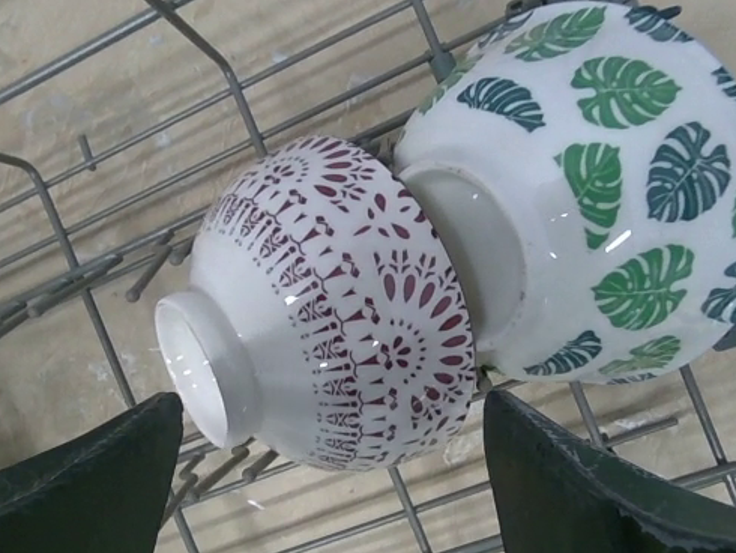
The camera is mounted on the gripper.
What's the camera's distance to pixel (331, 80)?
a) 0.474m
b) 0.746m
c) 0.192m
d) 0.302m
d) 0.302m
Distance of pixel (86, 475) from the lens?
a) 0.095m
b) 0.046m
a) 0.095m
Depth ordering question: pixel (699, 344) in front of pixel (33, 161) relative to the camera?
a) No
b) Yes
b) Yes
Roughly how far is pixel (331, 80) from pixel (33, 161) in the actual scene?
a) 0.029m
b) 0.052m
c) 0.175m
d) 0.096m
c) 0.175m
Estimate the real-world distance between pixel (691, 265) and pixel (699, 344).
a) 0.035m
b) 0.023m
a) 0.035m
